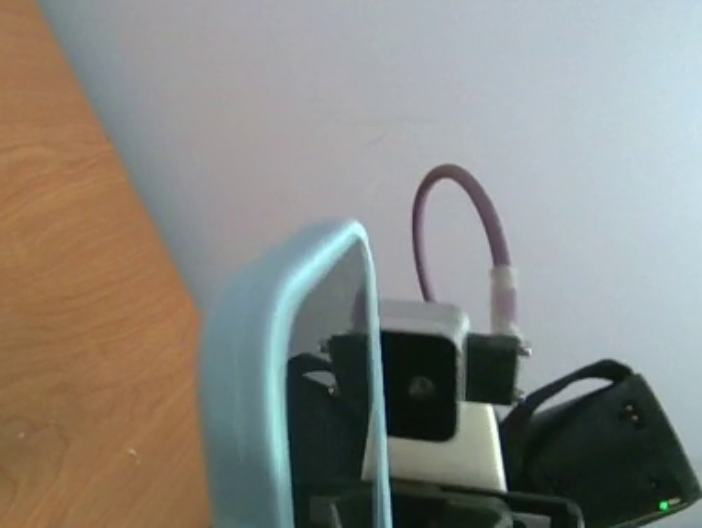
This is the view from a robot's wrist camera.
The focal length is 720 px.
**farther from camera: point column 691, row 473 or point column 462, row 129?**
point column 462, row 129

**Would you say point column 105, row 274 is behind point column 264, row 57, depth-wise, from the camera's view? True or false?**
false

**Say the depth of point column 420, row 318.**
23.5 cm

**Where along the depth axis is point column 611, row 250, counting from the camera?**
69.5 cm

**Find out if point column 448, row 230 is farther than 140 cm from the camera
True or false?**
false

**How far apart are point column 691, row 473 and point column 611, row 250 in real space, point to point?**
41.4 cm

